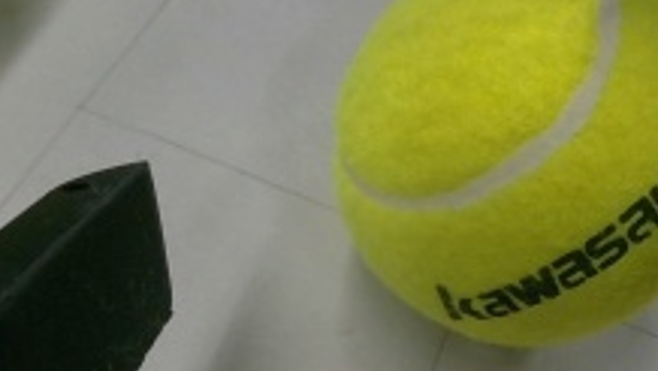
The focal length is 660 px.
- The spot at pixel (107, 140) is further than the spot at pixel (61, 327) by how much? Answer in millimetres.
- 85mm
- Where along the depth axis is the spot at pixel (415, 185), counting from the camera? Answer in millimetres.
- 90mm
- Is the spot at pixel (200, 91) more remote from the camera than the spot at pixel (412, 164)? (Y/N)
- Y
- What is the distance between the camera and the spot at pixel (233, 82)? Answer in millimetres.
- 162mm
- Guess how far the spot at pixel (339, 128) is from the lens. Answer in millimetres.
- 104mm
- I'd like to know the distance between the spot at pixel (412, 164) and the spot at pixel (233, 82). Answer in millimetres.
- 82mm
- Now find how far the spot at pixel (200, 91) is from the spot at pixel (107, 140). Answer in millimetres.
- 24mm
